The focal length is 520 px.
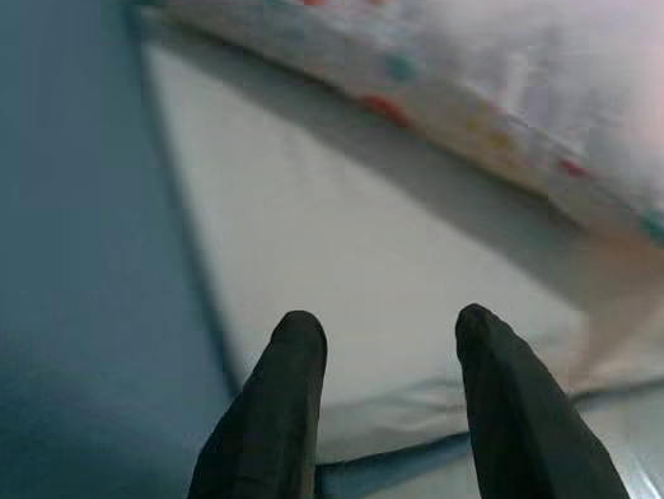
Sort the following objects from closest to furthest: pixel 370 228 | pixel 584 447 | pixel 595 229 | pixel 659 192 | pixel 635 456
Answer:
pixel 584 447, pixel 659 192, pixel 595 229, pixel 370 228, pixel 635 456

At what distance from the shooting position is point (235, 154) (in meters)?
0.522

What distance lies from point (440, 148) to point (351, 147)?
8.5 cm

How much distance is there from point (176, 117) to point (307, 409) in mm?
532

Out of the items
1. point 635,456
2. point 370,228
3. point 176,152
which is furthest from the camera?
point 635,456

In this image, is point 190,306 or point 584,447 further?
point 190,306

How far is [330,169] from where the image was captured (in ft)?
1.638

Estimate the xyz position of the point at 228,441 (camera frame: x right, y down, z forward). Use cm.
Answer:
(-1.4, 2.6, 6.9)

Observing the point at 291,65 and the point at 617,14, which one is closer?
the point at 617,14

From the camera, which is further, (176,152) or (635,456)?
(635,456)

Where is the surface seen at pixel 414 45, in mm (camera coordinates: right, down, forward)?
(62, -155, 402)

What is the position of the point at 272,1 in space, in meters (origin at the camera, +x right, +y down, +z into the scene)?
(-0.053, -0.221, 0.477)

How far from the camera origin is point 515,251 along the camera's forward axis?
0.425 metres

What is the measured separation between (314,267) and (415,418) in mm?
148

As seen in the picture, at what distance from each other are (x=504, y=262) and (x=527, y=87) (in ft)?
0.451

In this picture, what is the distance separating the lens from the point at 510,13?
1.212ft

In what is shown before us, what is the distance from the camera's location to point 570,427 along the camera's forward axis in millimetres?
68

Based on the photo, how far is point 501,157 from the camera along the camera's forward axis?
389 millimetres

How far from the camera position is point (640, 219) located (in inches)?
13.15

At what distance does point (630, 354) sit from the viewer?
438mm

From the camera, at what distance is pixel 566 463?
0.206 feet

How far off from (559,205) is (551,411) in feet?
1.124
